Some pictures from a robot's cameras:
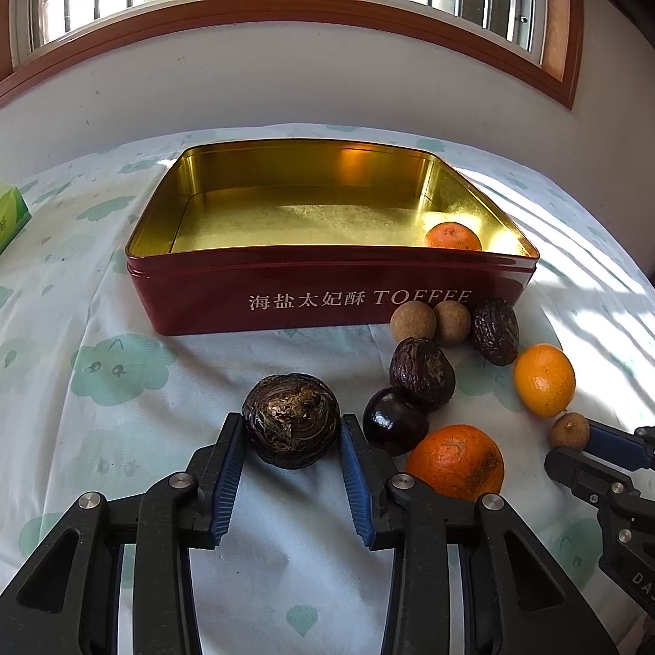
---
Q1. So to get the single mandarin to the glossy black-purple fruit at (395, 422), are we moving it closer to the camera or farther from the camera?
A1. Closer.

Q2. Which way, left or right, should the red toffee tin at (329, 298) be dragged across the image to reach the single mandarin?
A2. Right.

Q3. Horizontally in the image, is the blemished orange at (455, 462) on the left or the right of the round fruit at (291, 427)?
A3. Right.

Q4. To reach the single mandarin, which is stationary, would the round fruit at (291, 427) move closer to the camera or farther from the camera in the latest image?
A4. Farther.

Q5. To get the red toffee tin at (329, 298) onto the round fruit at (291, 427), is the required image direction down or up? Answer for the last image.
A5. Down.

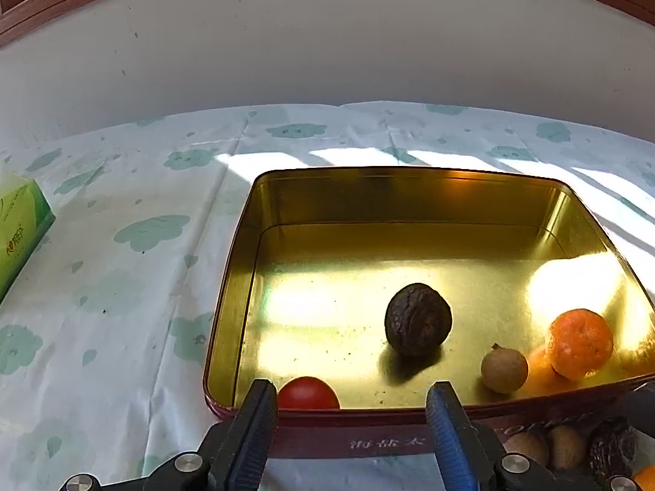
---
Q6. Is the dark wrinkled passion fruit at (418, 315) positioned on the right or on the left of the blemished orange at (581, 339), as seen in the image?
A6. Left.

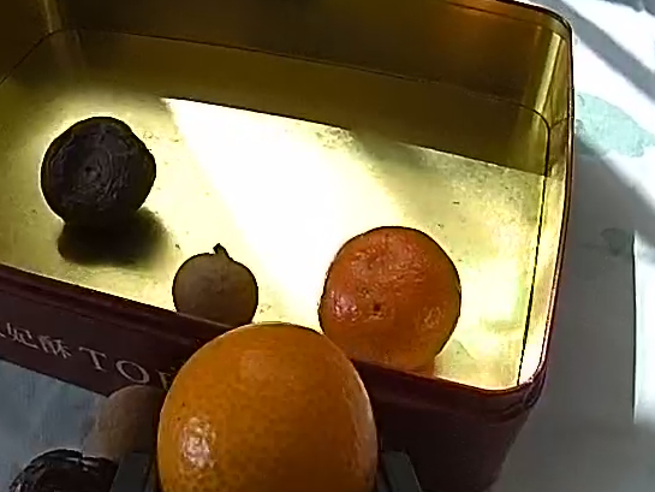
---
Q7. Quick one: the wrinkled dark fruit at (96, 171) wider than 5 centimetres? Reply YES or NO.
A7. NO.

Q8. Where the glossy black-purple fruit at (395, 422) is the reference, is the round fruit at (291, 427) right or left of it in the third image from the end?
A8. Left.

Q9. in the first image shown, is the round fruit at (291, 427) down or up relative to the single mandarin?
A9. Down.

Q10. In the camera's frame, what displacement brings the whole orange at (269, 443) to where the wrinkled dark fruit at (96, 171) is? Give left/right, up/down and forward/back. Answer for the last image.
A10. Left by 5.6 centimetres; up by 5.9 centimetres; forward by 13.7 centimetres.

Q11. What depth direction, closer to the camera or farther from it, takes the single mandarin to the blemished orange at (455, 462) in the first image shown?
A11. Closer.

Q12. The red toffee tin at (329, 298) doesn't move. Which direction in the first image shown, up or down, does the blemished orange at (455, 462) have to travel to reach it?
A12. Up.

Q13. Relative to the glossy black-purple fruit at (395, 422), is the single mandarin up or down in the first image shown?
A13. Up.

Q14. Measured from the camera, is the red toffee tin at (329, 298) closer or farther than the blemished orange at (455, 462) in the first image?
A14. Farther.

